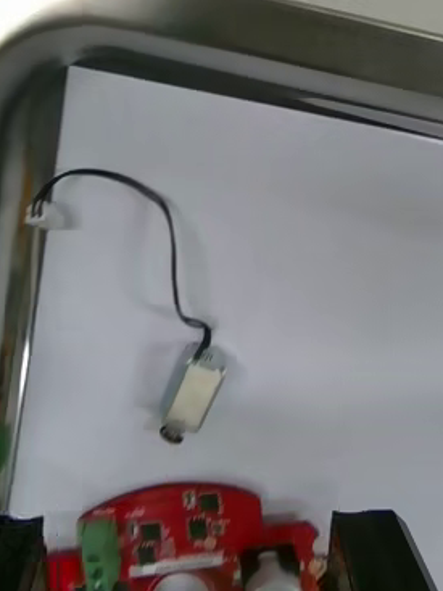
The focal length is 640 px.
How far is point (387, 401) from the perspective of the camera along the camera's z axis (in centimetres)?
18.9

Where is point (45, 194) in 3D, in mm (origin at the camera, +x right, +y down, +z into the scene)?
(-43, -25, 153)

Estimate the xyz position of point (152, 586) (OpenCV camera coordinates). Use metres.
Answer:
(-0.021, 0.087, 0.196)

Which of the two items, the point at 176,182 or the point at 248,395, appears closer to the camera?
the point at 176,182

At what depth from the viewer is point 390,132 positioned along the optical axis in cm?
15.9

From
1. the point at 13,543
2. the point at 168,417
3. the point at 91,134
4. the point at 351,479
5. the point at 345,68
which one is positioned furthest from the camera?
the point at 351,479

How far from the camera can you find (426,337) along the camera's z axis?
0.600 feet

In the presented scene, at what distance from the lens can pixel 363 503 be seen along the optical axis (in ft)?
0.662

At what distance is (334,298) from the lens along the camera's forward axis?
176 millimetres

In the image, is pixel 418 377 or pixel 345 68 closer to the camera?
pixel 345 68

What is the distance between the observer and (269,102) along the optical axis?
15.1cm

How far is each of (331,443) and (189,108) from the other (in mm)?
106

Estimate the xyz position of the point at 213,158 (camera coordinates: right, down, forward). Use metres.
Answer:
(-0.002, -0.034, 0.157)

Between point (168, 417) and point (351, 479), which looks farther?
point (351, 479)

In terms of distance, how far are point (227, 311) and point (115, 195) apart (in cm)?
4.4

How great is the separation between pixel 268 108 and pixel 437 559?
154mm

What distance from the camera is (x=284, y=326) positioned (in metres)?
0.177

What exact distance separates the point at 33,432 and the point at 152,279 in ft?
0.187

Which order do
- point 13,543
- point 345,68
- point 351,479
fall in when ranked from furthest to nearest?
point 351,479
point 345,68
point 13,543

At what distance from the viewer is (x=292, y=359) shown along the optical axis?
18.1 cm

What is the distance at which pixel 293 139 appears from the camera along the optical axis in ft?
0.515

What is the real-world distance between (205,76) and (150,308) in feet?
0.205

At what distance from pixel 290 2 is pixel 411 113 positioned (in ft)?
0.151
